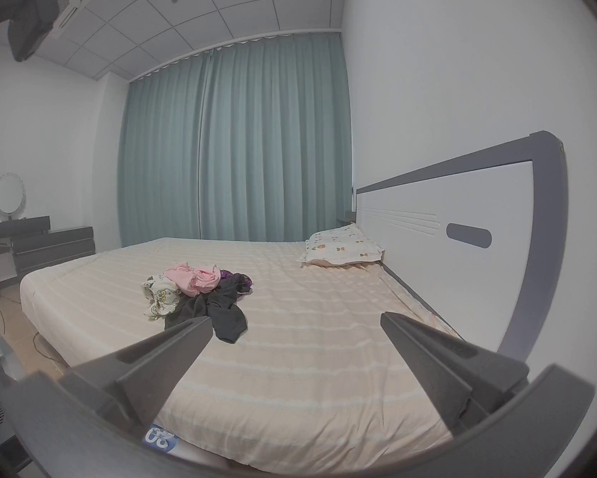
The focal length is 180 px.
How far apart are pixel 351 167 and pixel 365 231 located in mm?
870

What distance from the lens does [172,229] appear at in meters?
2.06

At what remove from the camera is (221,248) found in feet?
4.52

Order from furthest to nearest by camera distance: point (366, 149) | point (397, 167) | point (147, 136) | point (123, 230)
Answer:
point (123, 230), point (147, 136), point (366, 149), point (397, 167)

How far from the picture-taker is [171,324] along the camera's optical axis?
43.7cm

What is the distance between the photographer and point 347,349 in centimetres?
39.3

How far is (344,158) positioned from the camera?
69.56 inches

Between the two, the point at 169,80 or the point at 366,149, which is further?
the point at 169,80

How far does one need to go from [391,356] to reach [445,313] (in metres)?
0.21

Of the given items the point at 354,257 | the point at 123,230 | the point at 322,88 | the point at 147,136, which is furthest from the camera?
the point at 123,230

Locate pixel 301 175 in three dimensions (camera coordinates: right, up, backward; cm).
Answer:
(3.5, 64.9, -183.7)

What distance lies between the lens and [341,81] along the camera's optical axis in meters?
1.58

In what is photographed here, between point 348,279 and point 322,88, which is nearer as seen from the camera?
point 348,279

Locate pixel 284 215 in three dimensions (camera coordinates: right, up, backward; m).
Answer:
(-0.150, 0.251, -1.928)

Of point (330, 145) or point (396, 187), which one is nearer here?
point (396, 187)

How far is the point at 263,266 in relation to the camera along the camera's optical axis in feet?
3.23

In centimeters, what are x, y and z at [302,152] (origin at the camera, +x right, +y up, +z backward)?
(4.5, 88.8, -179.3)

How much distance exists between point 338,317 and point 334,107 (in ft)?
6.53

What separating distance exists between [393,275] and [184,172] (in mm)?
2329

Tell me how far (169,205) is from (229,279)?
1996 millimetres

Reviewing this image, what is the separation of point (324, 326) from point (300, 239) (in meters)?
1.50

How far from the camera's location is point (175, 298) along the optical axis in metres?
0.52

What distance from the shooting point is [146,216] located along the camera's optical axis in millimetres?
2070
